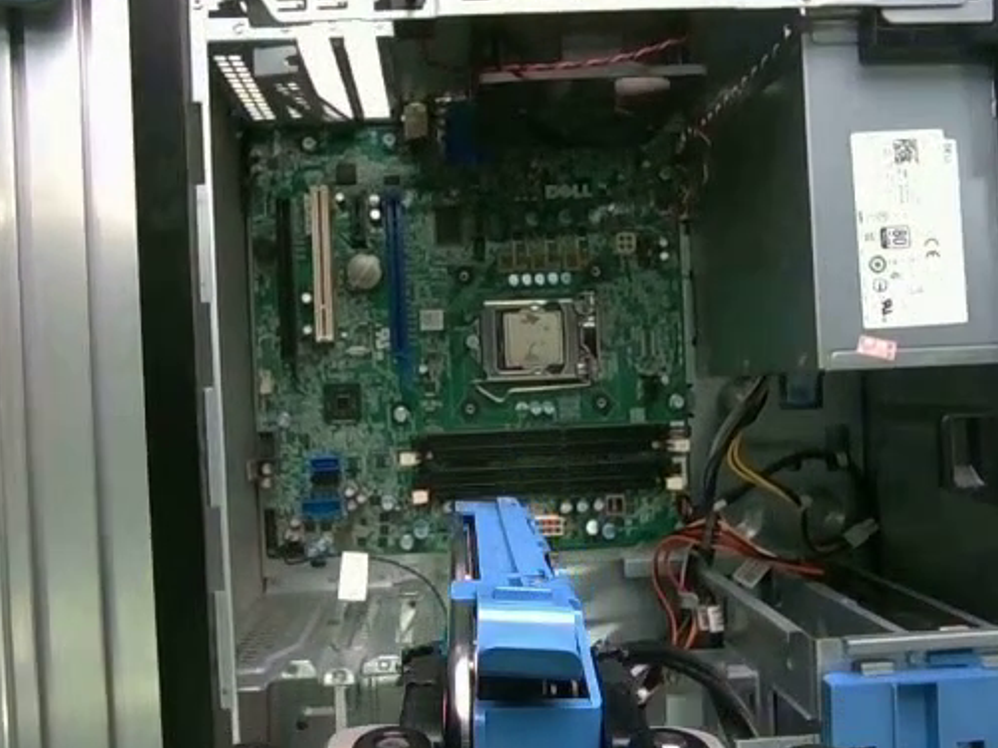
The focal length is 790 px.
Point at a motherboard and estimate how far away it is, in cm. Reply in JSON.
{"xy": [470, 327], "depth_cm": 44.9}
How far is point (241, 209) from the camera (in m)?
0.444
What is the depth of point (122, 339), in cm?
46.1
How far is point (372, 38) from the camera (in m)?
0.315
